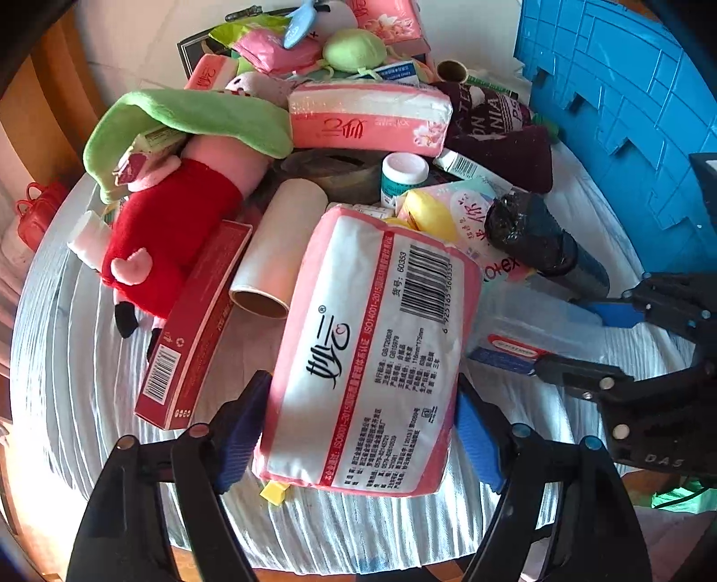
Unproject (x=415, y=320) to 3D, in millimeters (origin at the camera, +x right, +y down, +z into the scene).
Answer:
(21, 7, 101)

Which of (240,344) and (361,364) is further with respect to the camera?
(240,344)

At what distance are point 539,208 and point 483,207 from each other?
43 millimetres

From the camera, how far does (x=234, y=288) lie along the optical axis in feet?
0.53

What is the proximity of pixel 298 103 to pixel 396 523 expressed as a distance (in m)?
0.29

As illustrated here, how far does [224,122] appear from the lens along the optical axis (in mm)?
130

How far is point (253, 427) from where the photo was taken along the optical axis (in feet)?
0.28

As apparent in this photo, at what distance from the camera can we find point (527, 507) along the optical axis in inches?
1.71

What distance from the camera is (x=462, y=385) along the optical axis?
0.10 meters

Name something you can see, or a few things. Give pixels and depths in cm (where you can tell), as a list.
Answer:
- desk [67,358]
- long red box [193,331]: 14.3 cm
- pink-and-white tissue pack [371,358]: 9.4 cm
- white-capped bottle [403,175]: 18.0 cm
- white wall [134,45]
- red-and-pink plush toy [170,237]: 14.3 cm

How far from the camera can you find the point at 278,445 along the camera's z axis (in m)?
0.09

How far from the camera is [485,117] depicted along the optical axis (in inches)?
9.68

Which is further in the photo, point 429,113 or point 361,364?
point 429,113

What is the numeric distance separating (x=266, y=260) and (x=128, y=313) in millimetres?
142

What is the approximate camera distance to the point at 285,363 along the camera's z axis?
0.09 meters

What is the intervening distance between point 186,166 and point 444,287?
0.603ft

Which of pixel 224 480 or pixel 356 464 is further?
pixel 356 464

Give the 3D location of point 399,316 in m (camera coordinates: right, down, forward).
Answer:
(0.015, 0.005, 0.099)
